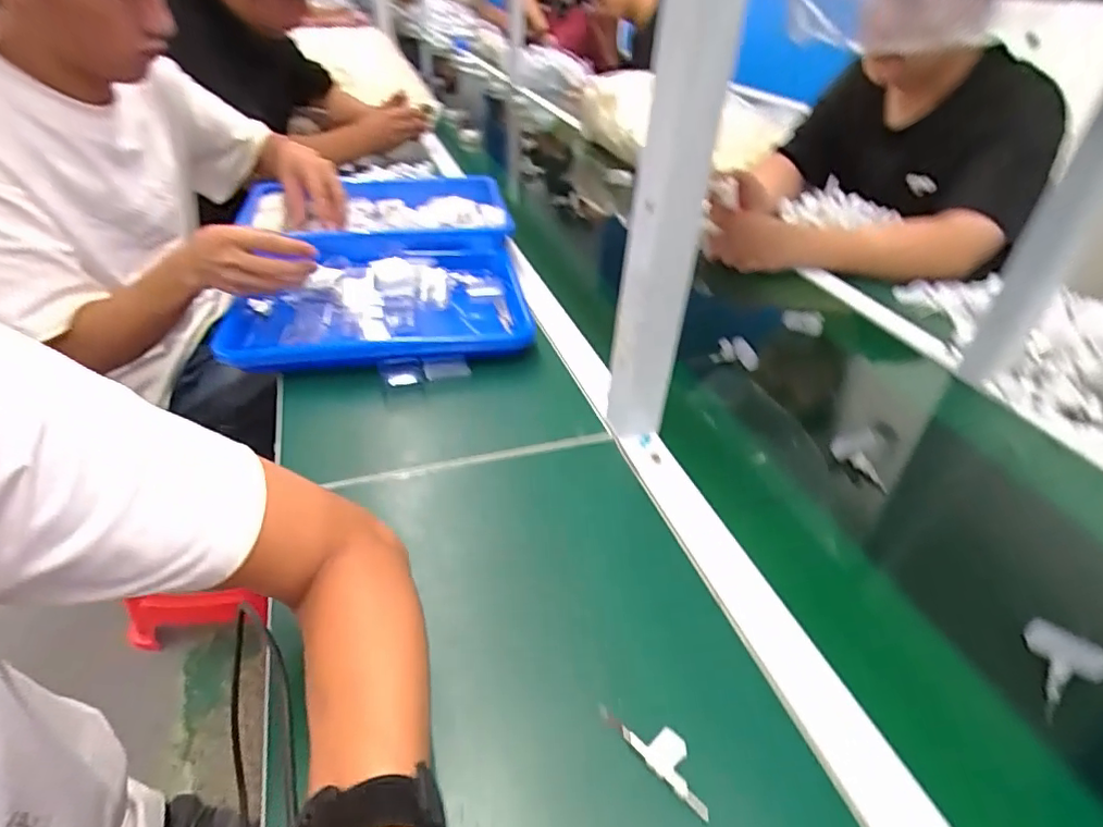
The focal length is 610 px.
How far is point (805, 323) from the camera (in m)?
0.742
